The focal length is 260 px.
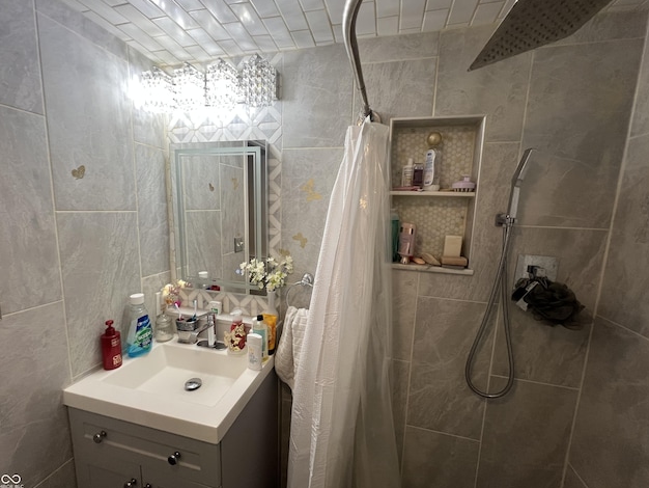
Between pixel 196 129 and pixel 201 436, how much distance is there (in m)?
1.26

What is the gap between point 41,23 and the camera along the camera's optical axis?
2.67 ft

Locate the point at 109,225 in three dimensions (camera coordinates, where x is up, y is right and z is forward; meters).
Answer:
(0.07, -0.86, 1.05)

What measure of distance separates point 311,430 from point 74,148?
1.35 metres

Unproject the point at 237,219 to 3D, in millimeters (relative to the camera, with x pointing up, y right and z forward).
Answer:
(117, -415, 1260)

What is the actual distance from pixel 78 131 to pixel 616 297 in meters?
1.98

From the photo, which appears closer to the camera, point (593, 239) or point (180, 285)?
point (593, 239)

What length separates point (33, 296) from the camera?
826mm

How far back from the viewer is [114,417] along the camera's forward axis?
0.89 meters

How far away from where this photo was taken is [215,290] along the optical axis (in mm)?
1341

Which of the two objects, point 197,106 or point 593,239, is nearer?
point 593,239

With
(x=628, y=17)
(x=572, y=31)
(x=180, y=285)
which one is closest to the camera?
(x=572, y=31)

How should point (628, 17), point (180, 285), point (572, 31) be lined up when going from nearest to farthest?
point (572, 31)
point (628, 17)
point (180, 285)

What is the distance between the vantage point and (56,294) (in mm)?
887

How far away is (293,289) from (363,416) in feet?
1.98

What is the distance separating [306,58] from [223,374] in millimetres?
1442

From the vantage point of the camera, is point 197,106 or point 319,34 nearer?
point 319,34

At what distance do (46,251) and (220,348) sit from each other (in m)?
0.73

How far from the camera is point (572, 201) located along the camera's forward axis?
989 millimetres

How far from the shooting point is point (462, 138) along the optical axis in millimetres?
1089

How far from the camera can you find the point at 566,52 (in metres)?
0.93

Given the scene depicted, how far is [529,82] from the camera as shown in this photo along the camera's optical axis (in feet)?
3.16

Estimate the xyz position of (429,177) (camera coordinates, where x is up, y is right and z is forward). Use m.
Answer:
(0.27, 0.42, 1.06)
